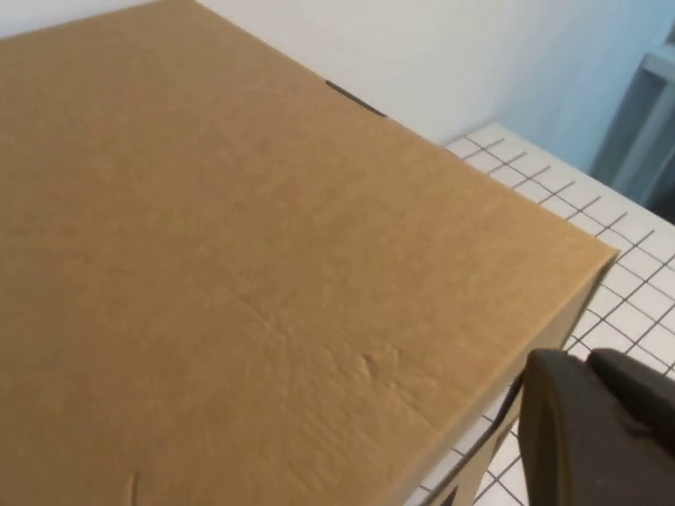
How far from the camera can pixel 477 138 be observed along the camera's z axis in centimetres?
85.4

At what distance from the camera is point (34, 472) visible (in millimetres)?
201

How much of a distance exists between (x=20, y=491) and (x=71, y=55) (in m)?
0.272

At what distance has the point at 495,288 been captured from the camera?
0.949 feet

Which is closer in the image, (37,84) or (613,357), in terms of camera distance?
(613,357)

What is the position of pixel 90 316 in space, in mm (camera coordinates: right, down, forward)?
(-92, 21, 246)

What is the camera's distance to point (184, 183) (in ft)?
1.022

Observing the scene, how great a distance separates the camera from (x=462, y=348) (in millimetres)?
263

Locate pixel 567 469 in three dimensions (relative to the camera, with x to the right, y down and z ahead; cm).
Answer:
(2.8, 2.5, 7.6)

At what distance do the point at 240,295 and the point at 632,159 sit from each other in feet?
3.616

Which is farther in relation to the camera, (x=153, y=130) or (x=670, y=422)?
(x=153, y=130)

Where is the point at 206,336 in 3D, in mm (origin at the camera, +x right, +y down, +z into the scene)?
(-48, 29, 246)

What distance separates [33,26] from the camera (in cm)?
41.2

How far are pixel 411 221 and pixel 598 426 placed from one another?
0.771ft

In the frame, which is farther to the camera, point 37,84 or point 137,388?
point 37,84

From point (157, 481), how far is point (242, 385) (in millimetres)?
44

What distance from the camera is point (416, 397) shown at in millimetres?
243

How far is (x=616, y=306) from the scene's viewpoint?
66.3 centimetres

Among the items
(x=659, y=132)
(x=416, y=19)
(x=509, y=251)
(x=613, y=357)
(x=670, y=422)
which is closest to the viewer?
(x=670, y=422)

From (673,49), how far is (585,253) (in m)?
0.955

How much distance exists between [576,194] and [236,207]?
1.980ft

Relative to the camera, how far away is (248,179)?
1.051 ft

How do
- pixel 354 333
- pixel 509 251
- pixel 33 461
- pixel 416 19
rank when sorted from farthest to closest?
pixel 416 19 > pixel 509 251 > pixel 354 333 > pixel 33 461
